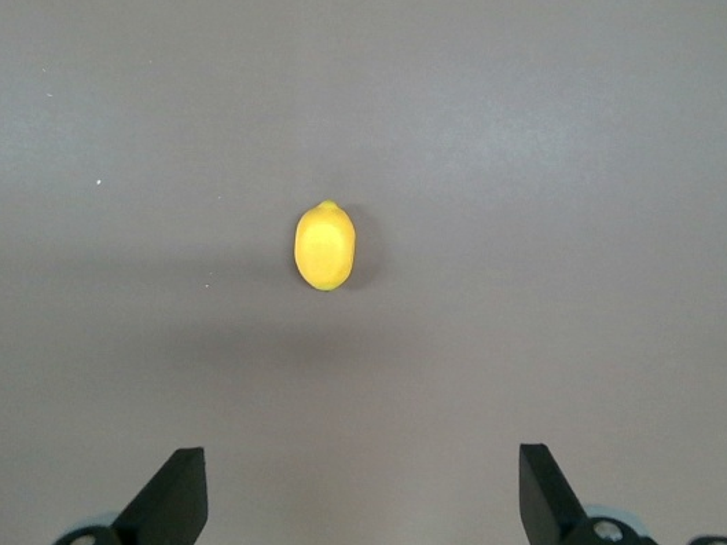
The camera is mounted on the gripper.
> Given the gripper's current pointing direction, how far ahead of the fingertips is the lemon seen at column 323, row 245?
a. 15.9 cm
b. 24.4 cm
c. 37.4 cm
c.
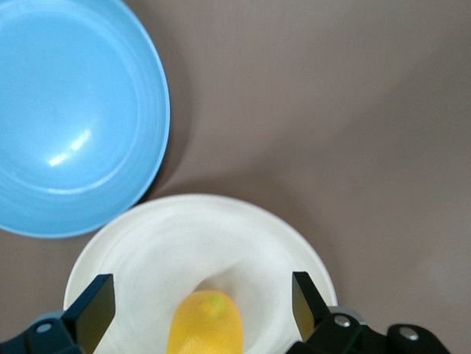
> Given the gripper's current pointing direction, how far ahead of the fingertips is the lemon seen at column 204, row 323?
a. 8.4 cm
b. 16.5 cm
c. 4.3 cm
c.
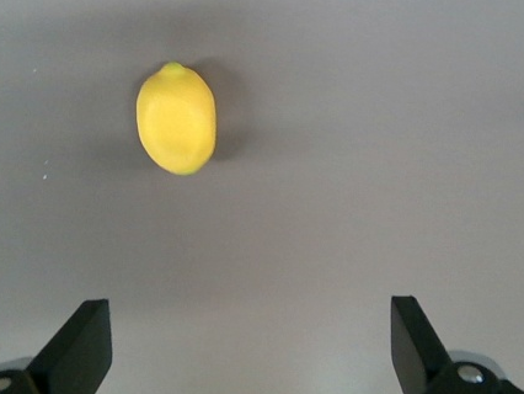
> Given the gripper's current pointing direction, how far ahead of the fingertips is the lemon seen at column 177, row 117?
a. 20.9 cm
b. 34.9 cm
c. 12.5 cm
a.
